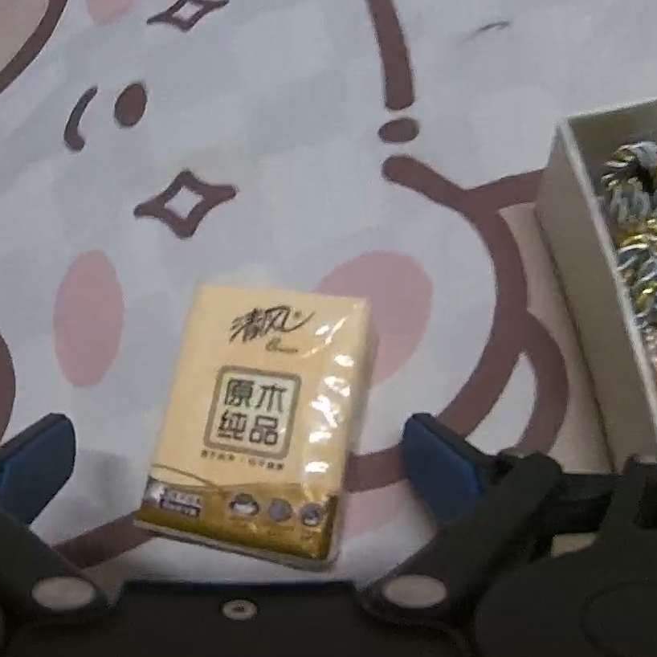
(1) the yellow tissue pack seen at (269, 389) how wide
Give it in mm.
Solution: 52 mm.
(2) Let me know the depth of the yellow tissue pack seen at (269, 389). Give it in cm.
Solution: 15.6 cm.
